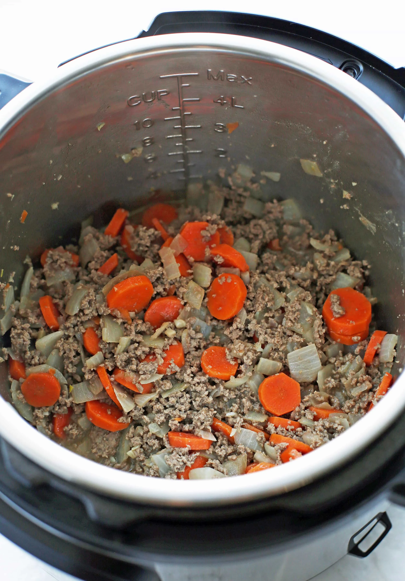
width of the orange carrot round @ (351, 313)?
[A] 1.1 inches
[B] 0.6 inches
Answer: [A] 1.1 inches
I'm curious how wide the sliced carrot @ (226, 296) is.
[A] 0.8 inches
[B] 0.4 inches
Answer: [A] 0.8 inches
Width of the translucent cooked onion @ (304, 363) please.
Answer: 0.8 inches
Estimate the distance that separates the orange carrot round @ (351, 313) and the translucent cooked onion @ (304, 363).
[A] 13.5 inches
[B] 1.6 inches
[C] 6.6 inches
[D] 3.2 inches
Answer: [B] 1.6 inches
How far does the sliced carrot @ (226, 296) lie from the point of view of this shot?
[A] 2.3 inches
[B] 16.5 inches
[C] 8.5 inches
[D] 4.4 inches
Answer: [B] 16.5 inches
